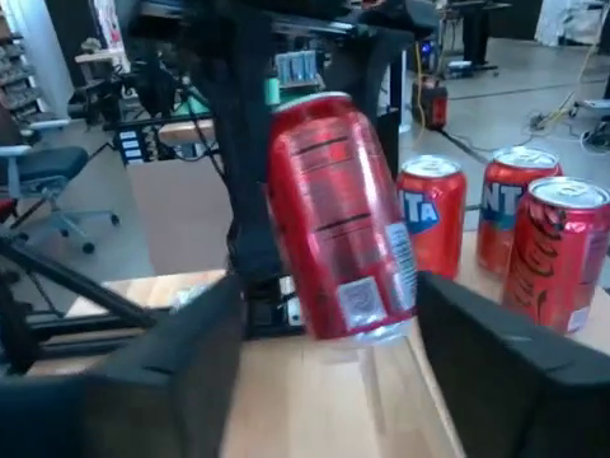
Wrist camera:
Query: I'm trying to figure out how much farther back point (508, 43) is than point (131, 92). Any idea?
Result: That's about 4.17 metres.
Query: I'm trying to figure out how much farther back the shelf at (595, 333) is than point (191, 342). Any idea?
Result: That's about 0.29 metres.
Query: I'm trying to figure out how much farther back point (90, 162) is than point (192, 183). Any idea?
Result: That's about 2.34 metres.
